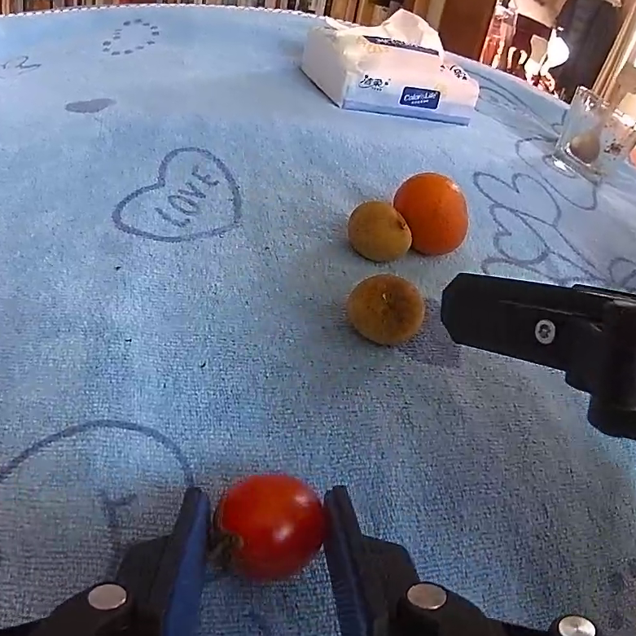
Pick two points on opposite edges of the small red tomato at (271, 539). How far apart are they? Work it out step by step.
Physical size ≈ 2.6 cm
Opposite edges: (265, 474), (275, 580)
Size in the image = √((275 − 265)² + (580 − 474)²) = 106 px
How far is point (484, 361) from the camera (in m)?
0.186
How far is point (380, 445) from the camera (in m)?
0.152
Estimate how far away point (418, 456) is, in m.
0.152
